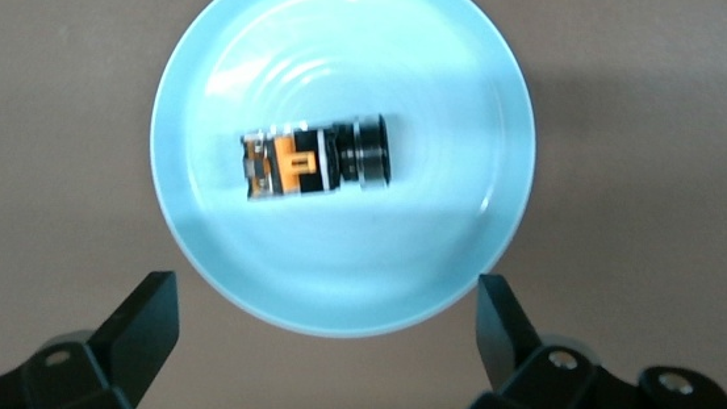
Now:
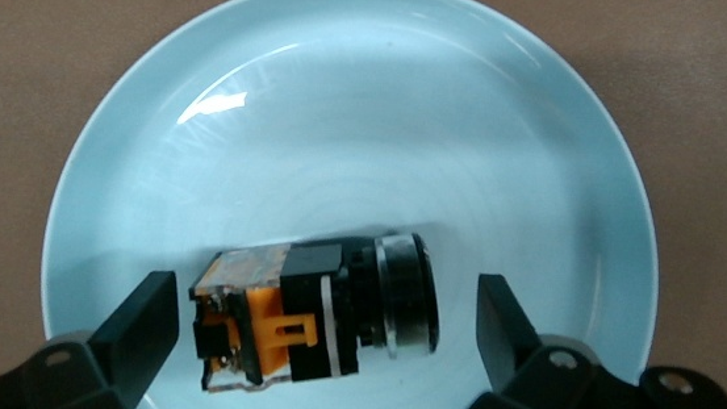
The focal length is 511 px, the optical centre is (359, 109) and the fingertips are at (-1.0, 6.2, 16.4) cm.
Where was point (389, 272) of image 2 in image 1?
[360, 135]
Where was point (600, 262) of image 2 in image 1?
[501, 134]
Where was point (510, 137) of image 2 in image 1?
[444, 55]
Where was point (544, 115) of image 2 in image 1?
[466, 39]
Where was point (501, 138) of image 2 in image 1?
[438, 57]
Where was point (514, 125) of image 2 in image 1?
[447, 47]
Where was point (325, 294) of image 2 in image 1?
[320, 140]
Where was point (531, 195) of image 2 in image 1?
[456, 91]
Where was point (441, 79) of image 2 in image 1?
[400, 19]
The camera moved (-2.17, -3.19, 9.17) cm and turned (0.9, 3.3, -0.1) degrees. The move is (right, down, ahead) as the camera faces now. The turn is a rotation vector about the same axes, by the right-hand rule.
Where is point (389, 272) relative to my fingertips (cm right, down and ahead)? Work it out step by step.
Same point in image 1: (360, 135)
Lens distortion: small
Corrected for the turn = (360, 135) rotated by (-0.9, -3.3, 0.1) degrees = (330, 143)
Shift in y = 143 - 272 = -129 px
Pixels from centre = 143 - 109 = 34 px
Depth = (focal length * move down - pixels from centre * move ahead) / shift = (511 * (-3.19) - 34 * 9.17) / (-129) = (-1630.09 - 311.78) / (-129) = -1941.87 / (-129) = 15.1 cm
Right of the camera = (x - centre x) * depth / focal length = (389 - 359) * 15.1 / 511 = 0.9 cm
Down from the camera = (y - centre y) * depth / focal length = (272 - 109) * 15.1 / 511 = 4.8 cm
Offset = (right, down, depth) - fingertips = (0.9, 4.8, 15.1) - (-1.0, 6.2, 16.4) = (1.9, -1.4, -1.3) cm
If I closed now, would that point be between the fingertips? maybe
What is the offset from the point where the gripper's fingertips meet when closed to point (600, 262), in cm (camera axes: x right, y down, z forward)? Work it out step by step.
Same point in image 1: (501, 134)
Lens distortion: small
Corrected for the turn = (501, 134) rotated by (-0.9, -3.3, 0.1) degrees = (470, 142)
Shift in x = 470 - 600 = -130 px
Pixels from centre = 470 - 359 = 111 px
Depth = (focal length * move right - pixels from centre * move ahead) / shift = (511 * (-2.17) - 111 * 9.17) / (-130) = (-1108.87 - 1017.87) / (-130) = -2126.74 / (-130) = 16.4 cm
Right of the camera = (x - centre x) * depth / focal length = (600 - 359) * 16.4 / 511 = 7.7 cm
Down from the camera = (y - centre y) * depth / focal length = (262 - 109) * 16.4 / 511 = 4.9 cm
Offset = (right, down, depth) - fingertips = (7.7, 4.9, 16.4) - (-1.0, 6.2, 16.4) = (8.7, -1.3, 0.0) cm
If I closed now, would that point be between the fingertips? no
